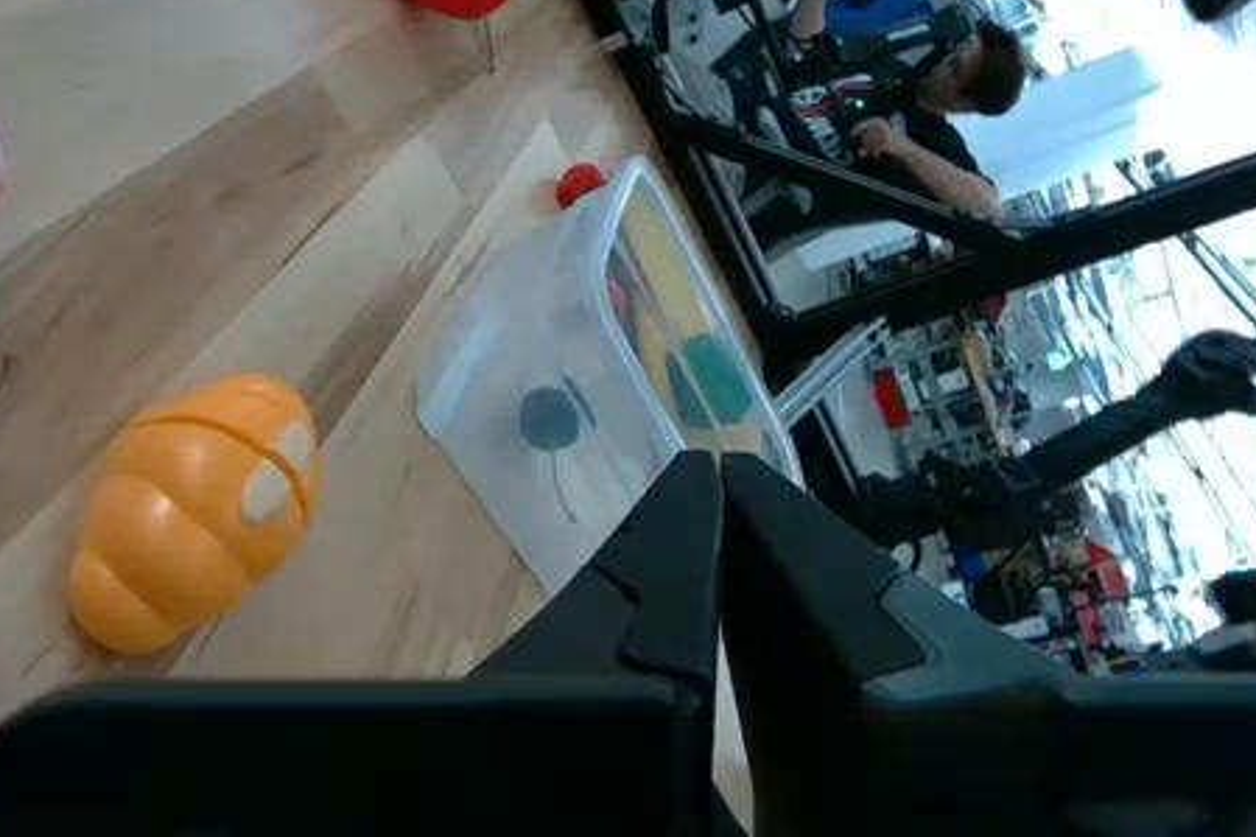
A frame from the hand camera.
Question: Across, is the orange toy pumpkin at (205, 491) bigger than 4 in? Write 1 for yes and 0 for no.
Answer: 0

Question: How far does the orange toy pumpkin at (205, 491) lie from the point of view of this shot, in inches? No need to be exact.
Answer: 7 in, roughly.

